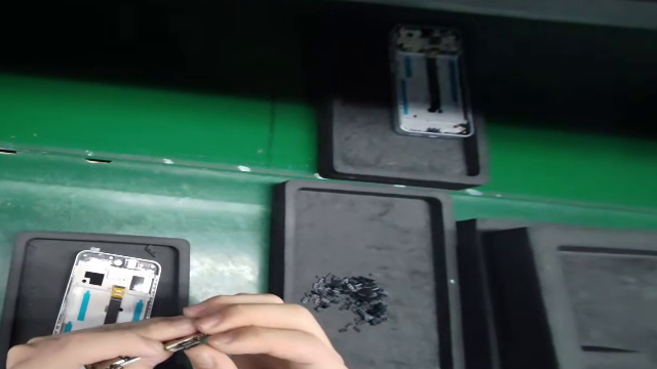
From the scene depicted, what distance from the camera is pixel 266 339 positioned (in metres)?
0.156

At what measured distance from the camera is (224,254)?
0.316 m

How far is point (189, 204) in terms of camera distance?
1.032 ft

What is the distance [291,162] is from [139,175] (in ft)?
0.537

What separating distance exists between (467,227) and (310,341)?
0.296 m

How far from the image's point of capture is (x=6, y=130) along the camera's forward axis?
0.240m

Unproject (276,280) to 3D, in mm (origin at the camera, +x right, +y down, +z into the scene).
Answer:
(-28, 111, 321)

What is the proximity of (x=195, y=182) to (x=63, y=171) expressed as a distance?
0.432ft

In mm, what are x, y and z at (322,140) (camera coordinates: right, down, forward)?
(-2, -62, 421)

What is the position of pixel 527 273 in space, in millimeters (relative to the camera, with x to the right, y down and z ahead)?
(141, 101, 399)

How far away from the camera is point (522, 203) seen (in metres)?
0.537

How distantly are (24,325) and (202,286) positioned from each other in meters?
0.169

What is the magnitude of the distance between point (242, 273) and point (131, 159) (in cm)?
18.5

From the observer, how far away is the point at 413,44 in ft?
1.723

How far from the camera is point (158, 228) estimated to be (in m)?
0.288

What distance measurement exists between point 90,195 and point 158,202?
6.7cm

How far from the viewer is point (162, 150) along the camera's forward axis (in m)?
0.330

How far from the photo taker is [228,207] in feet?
1.103
